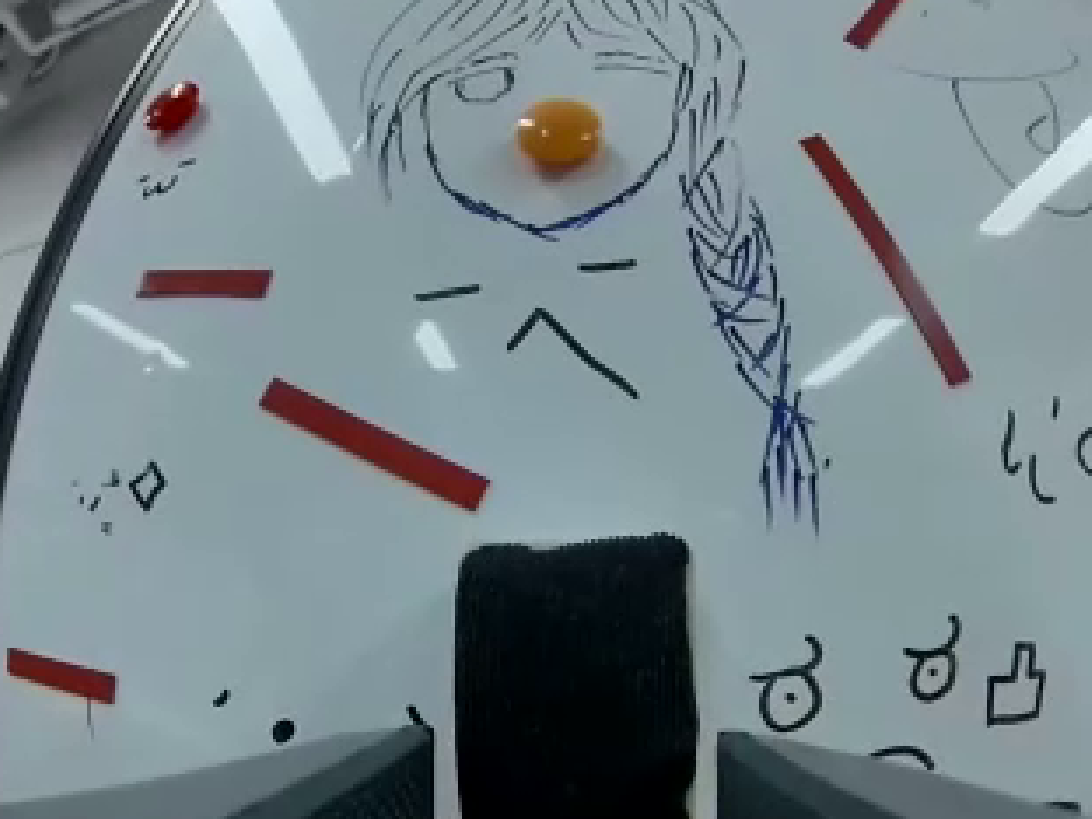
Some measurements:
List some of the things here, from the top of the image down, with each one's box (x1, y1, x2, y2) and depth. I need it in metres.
1. red magnet: [144, 80, 200, 136]; 0.179 m
2. orange magnet: [518, 98, 602, 172]; 0.162 m
3. red magnetic strip: [259, 378, 490, 511]; 0.151 m

